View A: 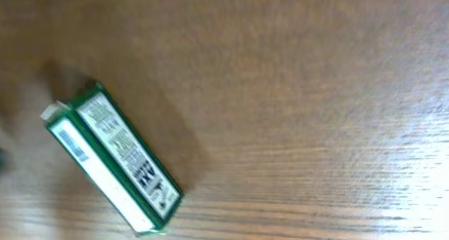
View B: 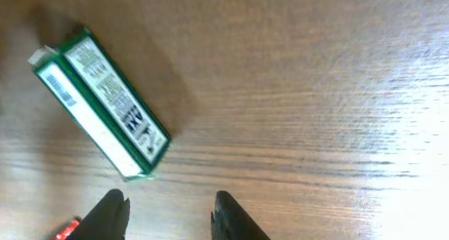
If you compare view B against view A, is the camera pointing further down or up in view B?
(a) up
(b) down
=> b
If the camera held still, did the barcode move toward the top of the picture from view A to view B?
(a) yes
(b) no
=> a
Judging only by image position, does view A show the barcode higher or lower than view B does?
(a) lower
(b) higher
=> a
